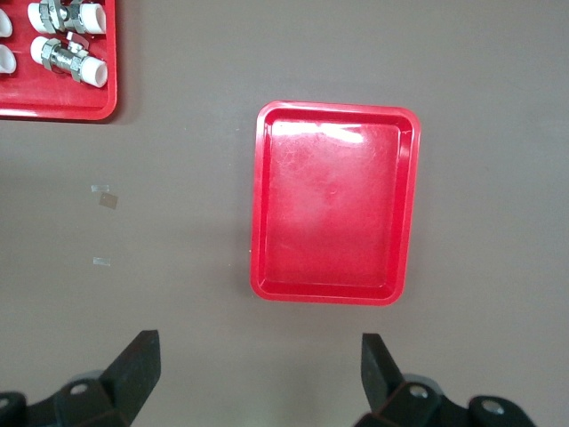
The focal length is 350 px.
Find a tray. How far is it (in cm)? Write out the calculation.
Location: (336, 164)
Opposite edges: (329, 301), (339, 104)
Size in pixels = √((339 - 329)² + (301 - 104)²) = 197 px
True size ≈ 32.6 cm
Distance from the camera = focal length · true size / size in pixels = 350 · 32.6 / 197 = 57.9 cm
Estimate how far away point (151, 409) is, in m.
0.655
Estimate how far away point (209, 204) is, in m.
0.596
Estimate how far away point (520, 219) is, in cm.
59.7
